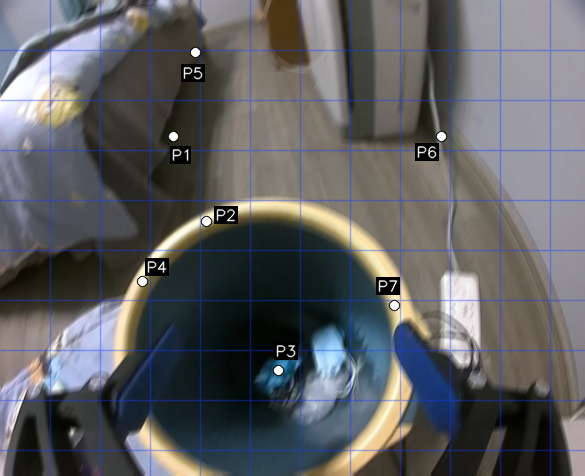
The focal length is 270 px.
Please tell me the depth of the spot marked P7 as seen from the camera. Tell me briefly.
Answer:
Around 180 millimeters.
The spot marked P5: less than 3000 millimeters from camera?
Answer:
Yes.
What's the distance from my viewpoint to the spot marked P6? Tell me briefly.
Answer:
601 millimeters, roughly.
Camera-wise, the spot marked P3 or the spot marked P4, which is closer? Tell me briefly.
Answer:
That's the spot marked P4.
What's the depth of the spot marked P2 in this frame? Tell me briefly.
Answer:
Somewhere near 249 millimeters.
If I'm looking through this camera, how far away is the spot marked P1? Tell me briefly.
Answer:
Around 868 millimeters.
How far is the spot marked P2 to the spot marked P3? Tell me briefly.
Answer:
Roughly 233 millimeters.
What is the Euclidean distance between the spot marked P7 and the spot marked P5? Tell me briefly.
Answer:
1653 millimeters or so.
